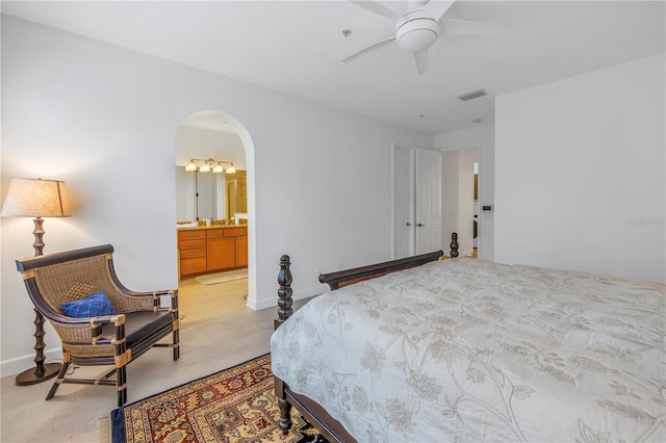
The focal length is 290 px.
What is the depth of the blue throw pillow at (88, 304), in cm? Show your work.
Edges: (63, 313), (111, 301)
Actual span ≈ 34.5 cm
Apparent span = √((111 − 63)² + (313 − 301)²) = 49 px
Distance = focal length × actual span ÷ apparent span = 290 × 34.5 ÷ 49 = 204.2 cm
